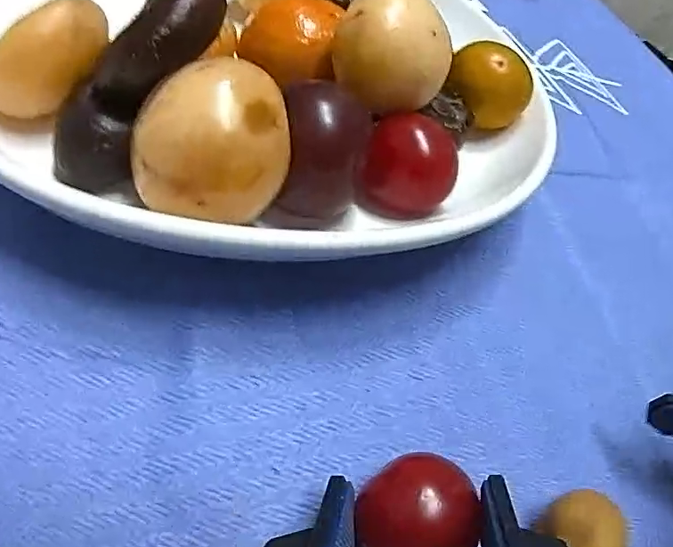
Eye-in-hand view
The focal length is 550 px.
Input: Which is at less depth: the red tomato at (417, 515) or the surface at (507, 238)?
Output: The red tomato at (417, 515)
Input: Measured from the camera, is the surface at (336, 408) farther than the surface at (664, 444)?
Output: Nope
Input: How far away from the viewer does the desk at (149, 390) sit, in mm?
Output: About 133 mm
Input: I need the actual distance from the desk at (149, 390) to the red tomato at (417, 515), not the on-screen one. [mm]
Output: About 74 mm
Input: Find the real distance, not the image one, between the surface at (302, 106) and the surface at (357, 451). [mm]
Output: About 93 mm
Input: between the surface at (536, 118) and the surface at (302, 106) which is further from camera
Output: The surface at (536, 118)
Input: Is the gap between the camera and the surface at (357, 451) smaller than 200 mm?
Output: Yep
